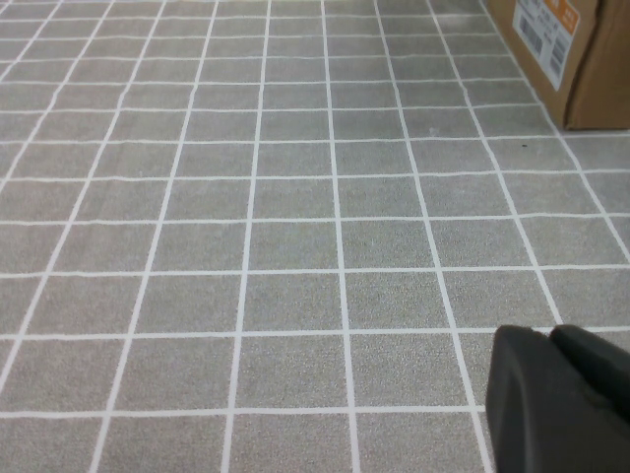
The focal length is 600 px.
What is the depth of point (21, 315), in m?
0.28
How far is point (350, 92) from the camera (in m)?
0.44
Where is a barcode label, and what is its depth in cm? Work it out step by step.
Location: (561, 46)
Opposite edges: (554, 72), (562, 39)
Apparent span = sqrt((562 - 554)^2 + (72 - 39)^2) = 34 px
Actual span ≈ 2.1 cm
Depth = focal length * actual span / apparent span = 600 * 2.1 / 34 = 37.1 cm
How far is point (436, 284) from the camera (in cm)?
29.4
